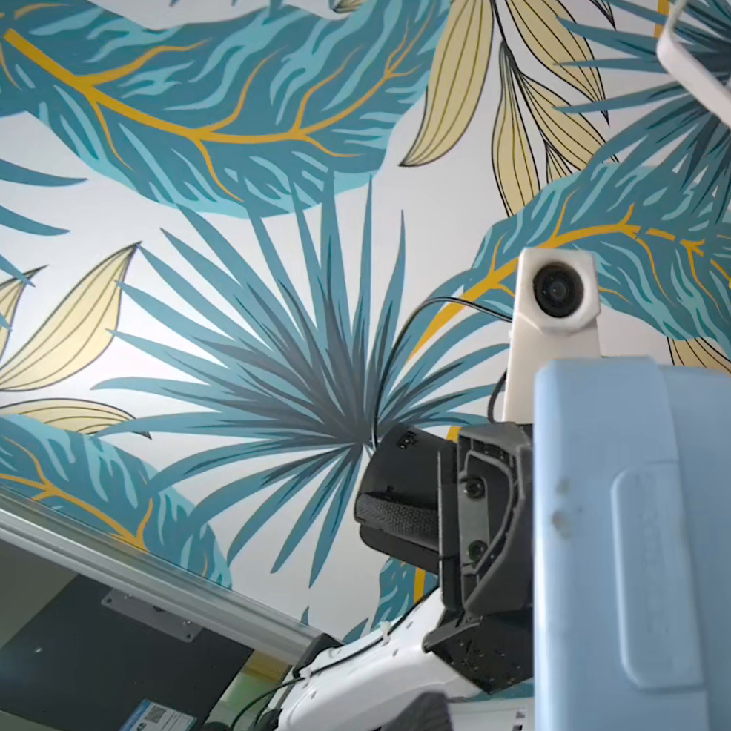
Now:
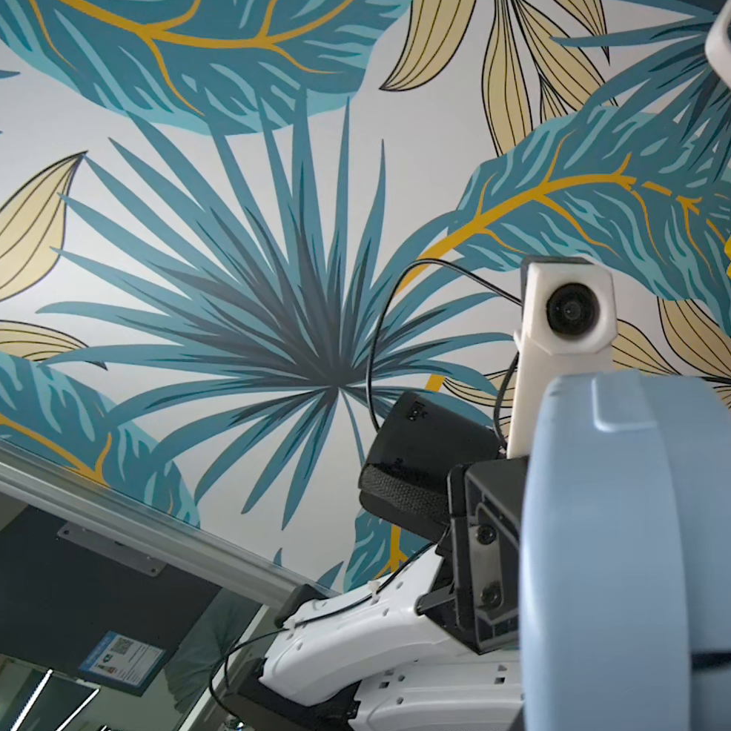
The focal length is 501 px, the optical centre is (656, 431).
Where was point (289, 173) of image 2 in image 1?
[318, 247]
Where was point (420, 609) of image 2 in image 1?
[427, 646]
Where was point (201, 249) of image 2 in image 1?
[238, 321]
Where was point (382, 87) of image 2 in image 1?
[402, 163]
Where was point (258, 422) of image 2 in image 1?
[288, 481]
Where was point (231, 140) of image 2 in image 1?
[267, 221]
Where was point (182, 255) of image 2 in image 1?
[221, 328]
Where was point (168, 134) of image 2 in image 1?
[212, 221]
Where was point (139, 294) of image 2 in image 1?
[182, 366]
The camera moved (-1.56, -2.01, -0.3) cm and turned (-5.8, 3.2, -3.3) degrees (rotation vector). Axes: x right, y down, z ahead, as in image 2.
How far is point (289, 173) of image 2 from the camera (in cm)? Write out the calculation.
Same point in image 1: (318, 247)
Lens distortion: small, but non-square pixels can throw off triangulation
Depth by eye ≈ 52.8 cm
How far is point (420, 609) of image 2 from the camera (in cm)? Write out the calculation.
Same point in image 1: (427, 646)
Lens distortion: small, but non-square pixels can throw off triangulation
Depth by eye ≈ 32.6 cm
